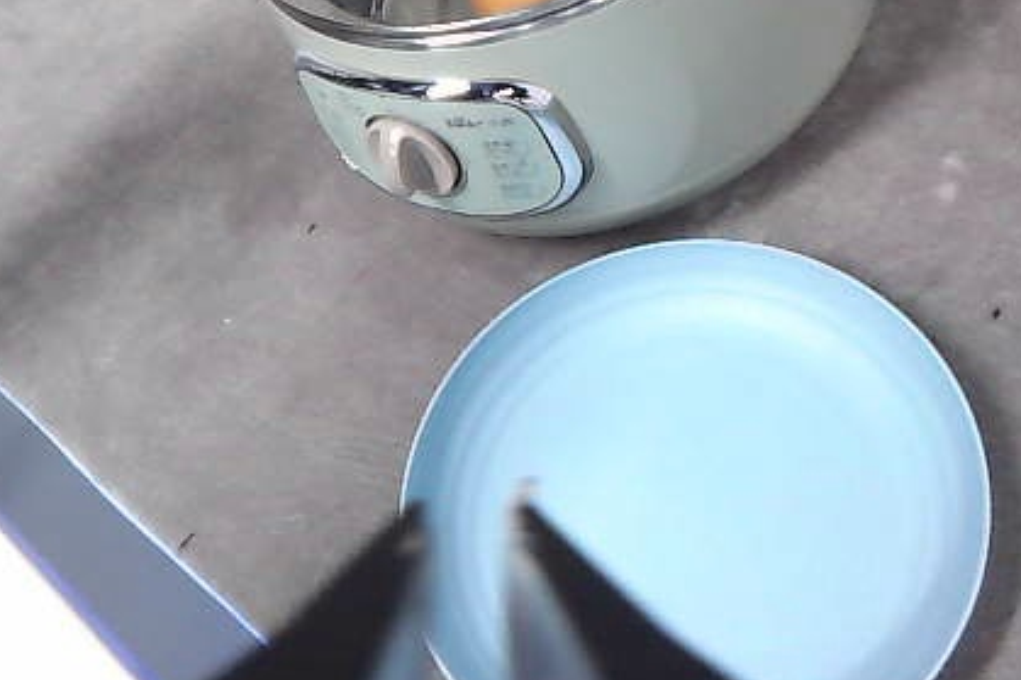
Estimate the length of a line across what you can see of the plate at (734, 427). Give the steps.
Physical size: about 20.1 cm
Opposite edges: (405, 488), (988, 492)
Size in pixels = sqrt((988 - 405)^2 + (492 - 488)^2) = 583 px
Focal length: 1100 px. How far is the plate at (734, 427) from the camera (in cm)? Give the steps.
Depth = focal length * physical size / size in pixels = 1100 * 20.1 / 583 = 37.9 cm
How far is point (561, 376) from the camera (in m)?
0.434
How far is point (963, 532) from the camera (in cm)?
34.8
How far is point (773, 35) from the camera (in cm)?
38.5
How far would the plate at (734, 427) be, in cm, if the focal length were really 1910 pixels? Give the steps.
Depth = focal length * physical size / size in pixels = 1910 * 20.1 / 583 = 65.9 cm
